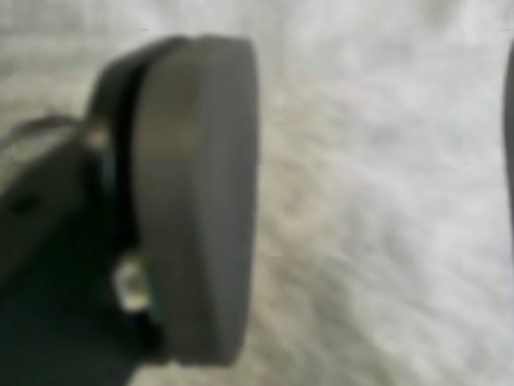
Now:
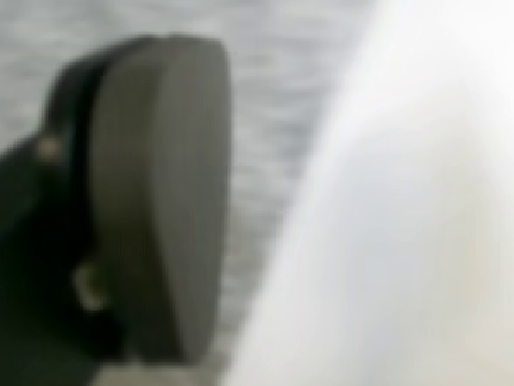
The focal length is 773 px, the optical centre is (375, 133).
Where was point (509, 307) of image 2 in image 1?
out of view
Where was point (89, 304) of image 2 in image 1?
on the gripper
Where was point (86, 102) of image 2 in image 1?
on the gripper
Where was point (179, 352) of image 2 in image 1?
on the gripper
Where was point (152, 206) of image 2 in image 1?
on the gripper
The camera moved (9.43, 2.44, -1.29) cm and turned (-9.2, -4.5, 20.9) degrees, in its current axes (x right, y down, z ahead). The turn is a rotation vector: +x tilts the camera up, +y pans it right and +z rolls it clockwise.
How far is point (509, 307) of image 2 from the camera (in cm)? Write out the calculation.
Same point in image 1: out of view, so can't triangulate
Estimated depth ≈ 14.9 cm
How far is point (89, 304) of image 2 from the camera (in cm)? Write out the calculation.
Same point in image 1: it moves with the camera, so can't triangulate
Estimated depth ≈ 8.8 cm
